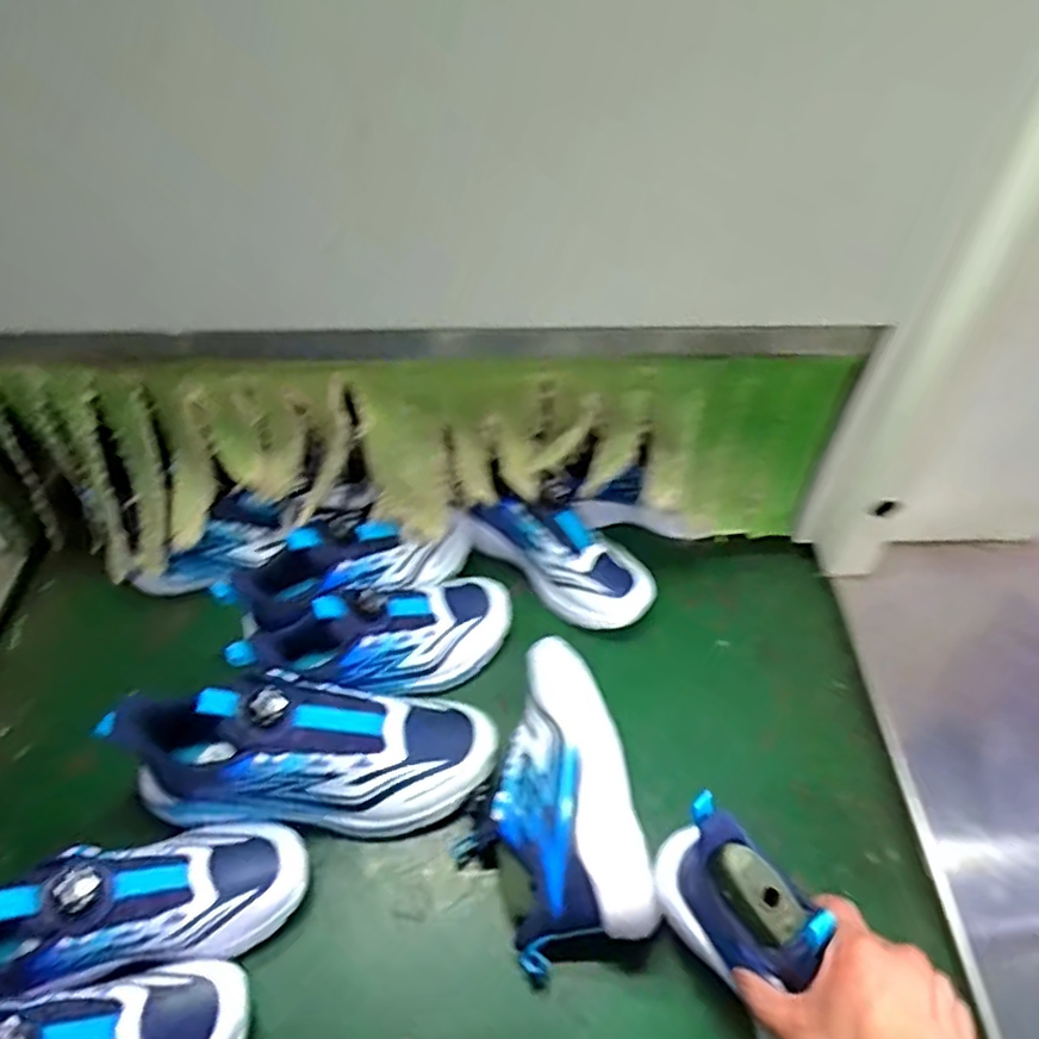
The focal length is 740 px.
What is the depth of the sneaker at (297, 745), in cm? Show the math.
Edges: (95, 734), (495, 763)
Real size across the view ≈ 31.4 cm
Size in pixels = √((495 - 95)² + (763 - 734)²) = 401 px
Distance from the camera = focal length · real size / size in pixels = 740 · 31.4 / 401 = 57.9 cm
